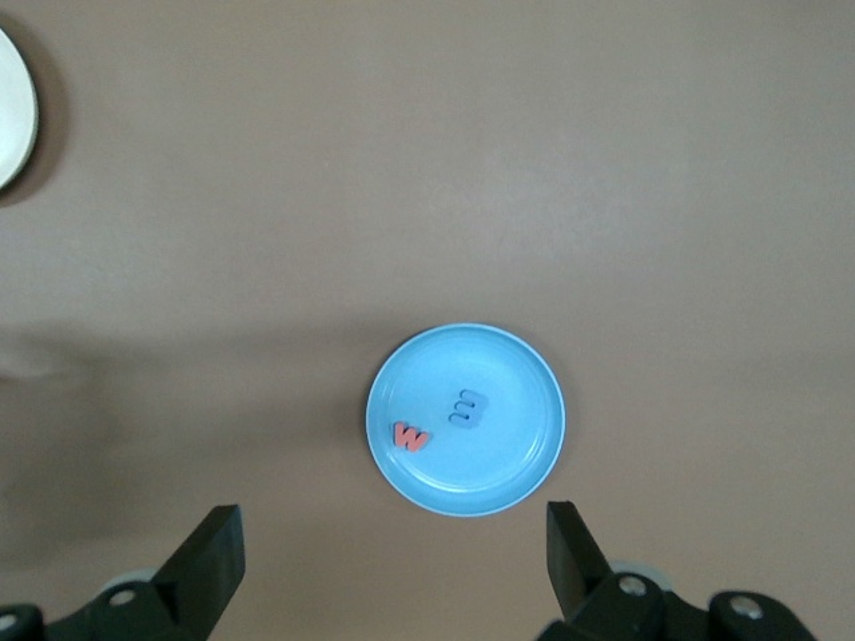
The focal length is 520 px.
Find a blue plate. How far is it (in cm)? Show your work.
Position in the image: (464, 417)
Endpoints: (366, 419), (564, 419)
Size in the image = 564 - 366 = 198 px
Physical size ~ 19.7 cm
Distance from the camera = focal length * physical size / size in the image = 520 * 19.7 / 198 = 51.7 cm
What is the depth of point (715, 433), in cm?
52.9
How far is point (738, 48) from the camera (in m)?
0.487
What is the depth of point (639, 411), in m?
0.529
